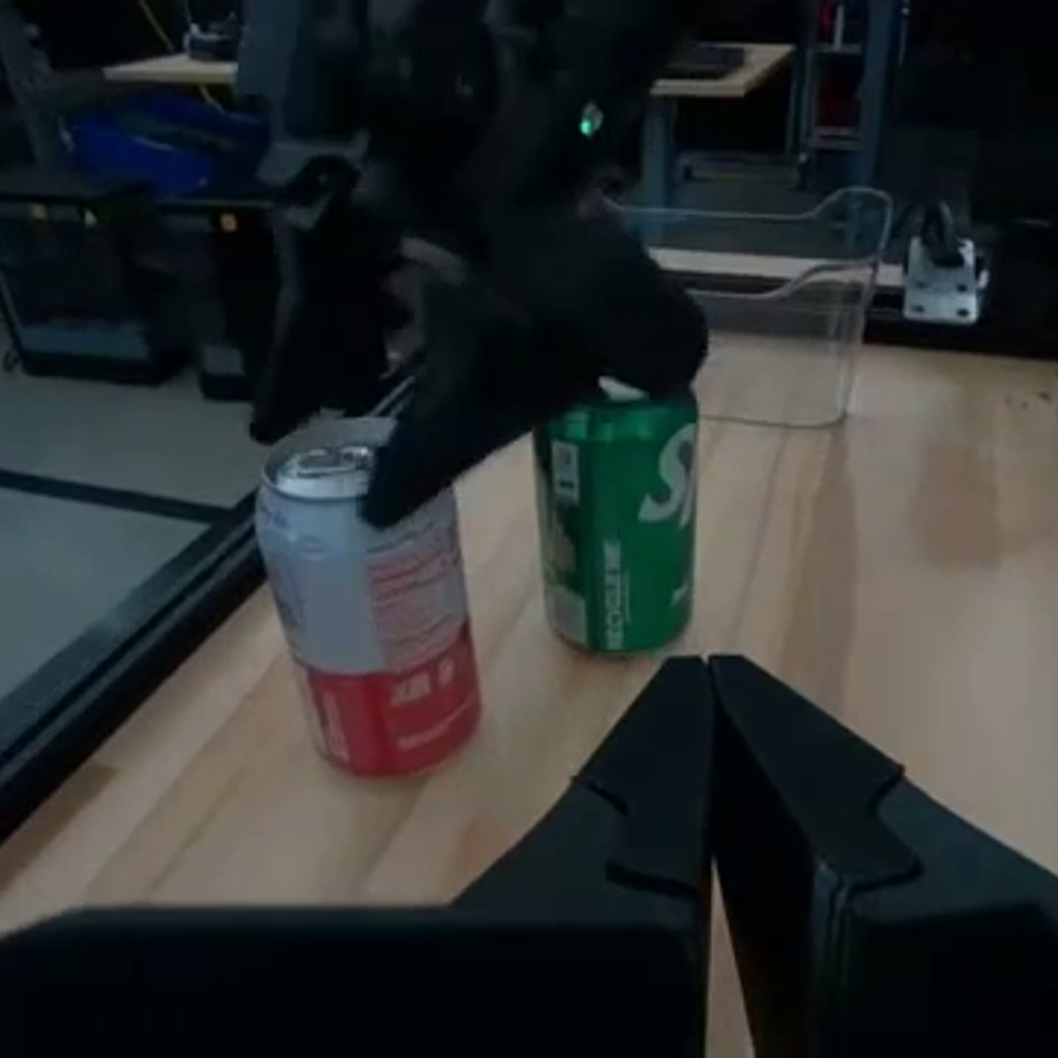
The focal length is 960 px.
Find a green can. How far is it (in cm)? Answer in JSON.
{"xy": [612, 445], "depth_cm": 34.4}
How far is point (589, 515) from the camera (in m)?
0.362
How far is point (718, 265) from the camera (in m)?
0.787
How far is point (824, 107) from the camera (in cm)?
356.6
